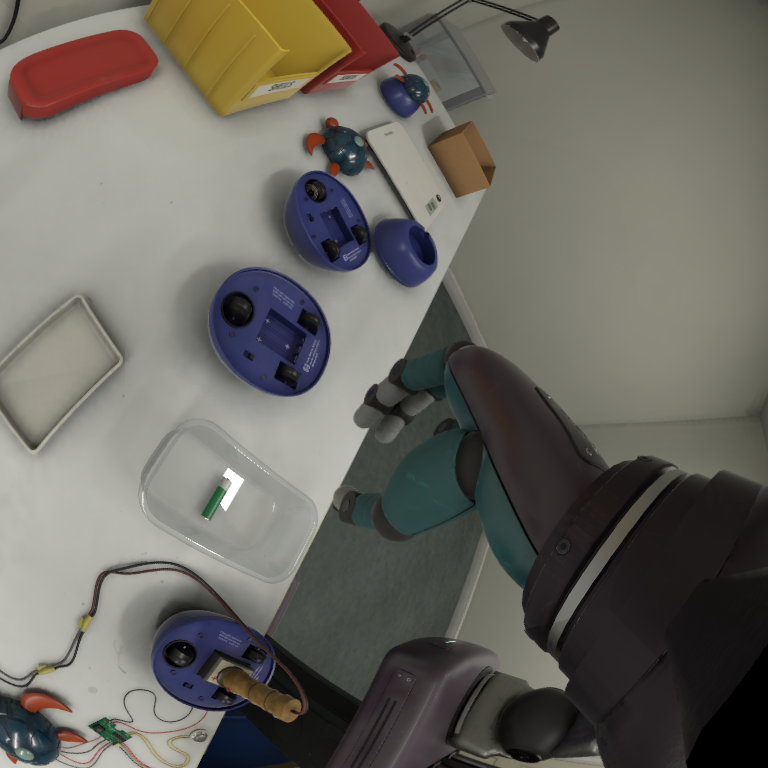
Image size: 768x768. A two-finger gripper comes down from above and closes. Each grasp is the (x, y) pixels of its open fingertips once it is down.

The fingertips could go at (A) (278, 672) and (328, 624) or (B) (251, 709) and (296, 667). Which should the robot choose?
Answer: B

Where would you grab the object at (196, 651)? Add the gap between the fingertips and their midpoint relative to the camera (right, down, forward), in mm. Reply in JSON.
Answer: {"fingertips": [[238, 722], [307, 665]], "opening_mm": 82, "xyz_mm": [-88, 248, 170]}

